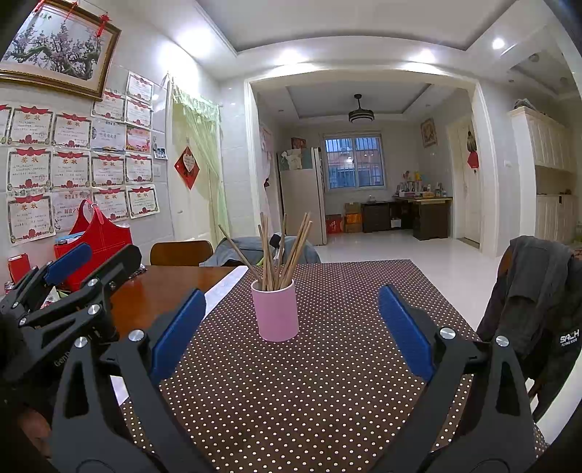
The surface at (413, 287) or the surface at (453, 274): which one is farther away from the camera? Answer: The surface at (453, 274)
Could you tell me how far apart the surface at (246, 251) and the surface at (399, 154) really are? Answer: 184.6 inches
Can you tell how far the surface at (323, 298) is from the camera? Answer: 21.7 inches
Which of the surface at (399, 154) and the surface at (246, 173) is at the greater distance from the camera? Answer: The surface at (399, 154)
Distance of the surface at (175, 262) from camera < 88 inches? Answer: Yes
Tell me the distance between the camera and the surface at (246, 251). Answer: 38.8 inches
